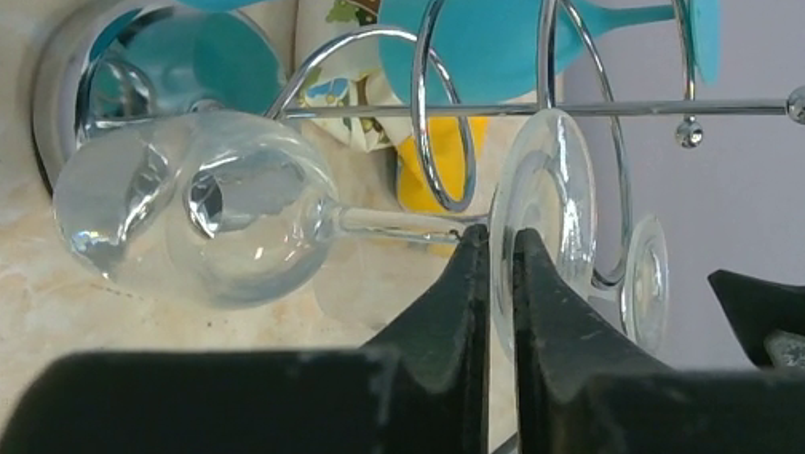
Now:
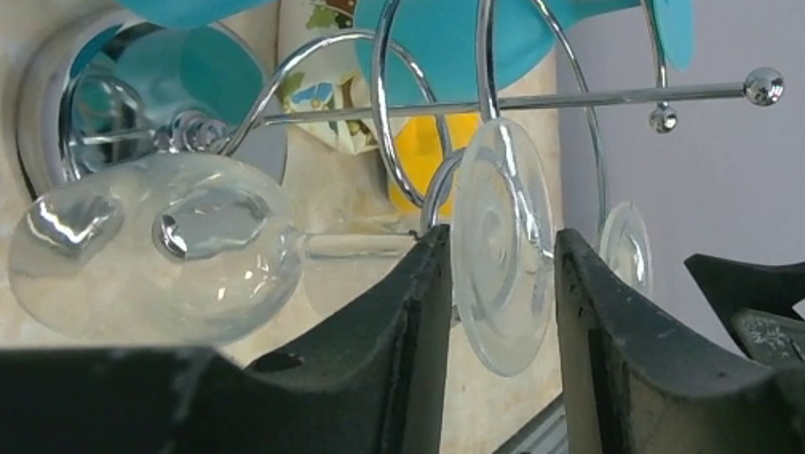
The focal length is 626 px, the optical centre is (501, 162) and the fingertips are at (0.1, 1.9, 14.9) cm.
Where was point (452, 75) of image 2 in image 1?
[476, 79]
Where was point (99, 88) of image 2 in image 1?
[110, 73]
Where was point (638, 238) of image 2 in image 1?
[657, 252]
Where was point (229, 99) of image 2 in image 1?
[242, 90]
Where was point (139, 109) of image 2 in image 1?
[151, 97]
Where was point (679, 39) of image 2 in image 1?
[708, 53]
